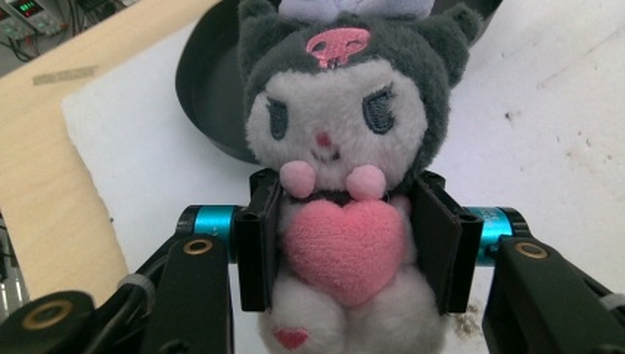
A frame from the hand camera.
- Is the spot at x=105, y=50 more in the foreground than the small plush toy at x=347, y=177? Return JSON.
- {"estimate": false}
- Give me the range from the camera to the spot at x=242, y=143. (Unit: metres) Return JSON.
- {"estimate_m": 0.257}
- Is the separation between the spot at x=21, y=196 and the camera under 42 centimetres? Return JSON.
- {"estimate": true}
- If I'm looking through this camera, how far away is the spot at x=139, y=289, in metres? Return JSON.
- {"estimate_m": 0.064}
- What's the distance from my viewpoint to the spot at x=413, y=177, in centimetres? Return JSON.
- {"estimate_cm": 9.1}
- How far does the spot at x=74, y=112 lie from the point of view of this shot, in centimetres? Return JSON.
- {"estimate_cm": 28.4}
